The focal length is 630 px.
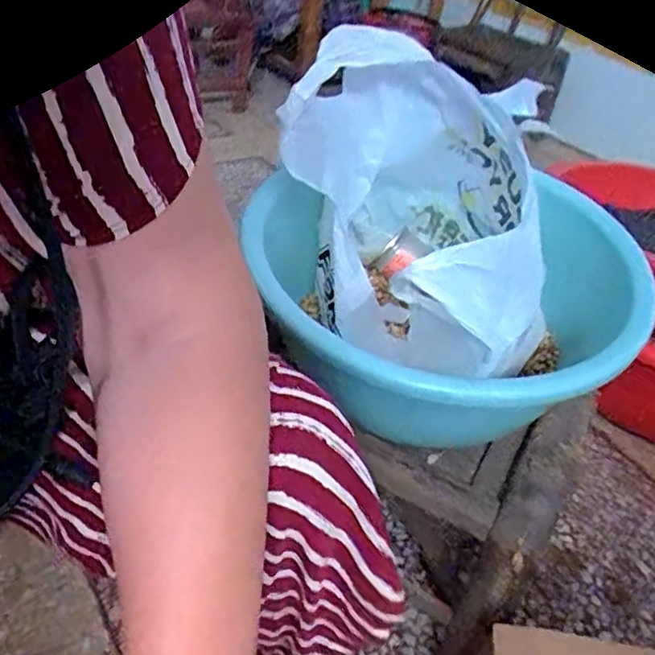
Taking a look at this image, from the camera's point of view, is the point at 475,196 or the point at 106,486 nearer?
the point at 106,486

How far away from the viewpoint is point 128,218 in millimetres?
279

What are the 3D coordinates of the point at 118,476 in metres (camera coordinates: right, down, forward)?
(-0.099, 0.071, 0.301)

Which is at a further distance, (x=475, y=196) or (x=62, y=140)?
(x=475, y=196)

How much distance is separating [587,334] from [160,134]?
634 millimetres

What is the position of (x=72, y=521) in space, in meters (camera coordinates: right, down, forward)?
(-0.172, 0.131, 0.428)

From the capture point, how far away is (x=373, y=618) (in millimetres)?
452

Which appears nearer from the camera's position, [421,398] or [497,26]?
[421,398]

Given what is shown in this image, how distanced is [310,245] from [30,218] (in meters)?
0.43

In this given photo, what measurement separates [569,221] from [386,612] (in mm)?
471

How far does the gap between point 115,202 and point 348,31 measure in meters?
0.38

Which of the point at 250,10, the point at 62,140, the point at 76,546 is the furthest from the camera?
the point at 250,10

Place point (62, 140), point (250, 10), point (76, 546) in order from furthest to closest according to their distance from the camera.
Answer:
point (250, 10) → point (76, 546) → point (62, 140)

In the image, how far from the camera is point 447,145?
0.66m

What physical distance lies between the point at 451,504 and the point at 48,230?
0.45m

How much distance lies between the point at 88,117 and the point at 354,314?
0.43 meters

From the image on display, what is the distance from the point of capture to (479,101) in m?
0.56

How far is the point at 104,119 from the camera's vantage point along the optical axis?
0.25 metres

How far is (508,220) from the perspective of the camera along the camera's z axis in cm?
61.4

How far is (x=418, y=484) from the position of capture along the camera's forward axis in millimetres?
626

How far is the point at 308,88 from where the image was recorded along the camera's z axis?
562 mm

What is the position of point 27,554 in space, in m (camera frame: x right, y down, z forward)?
(-0.359, 0.271, 0.758)

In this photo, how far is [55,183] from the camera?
26.4 cm
